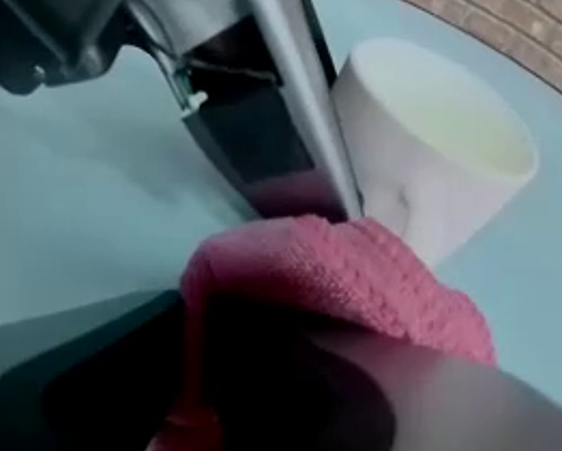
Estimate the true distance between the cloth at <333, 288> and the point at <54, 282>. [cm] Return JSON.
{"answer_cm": 10.8}

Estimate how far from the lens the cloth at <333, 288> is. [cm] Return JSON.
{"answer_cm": 9.3}

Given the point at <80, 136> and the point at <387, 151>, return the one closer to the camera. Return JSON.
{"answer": "point at <387, 151>"}

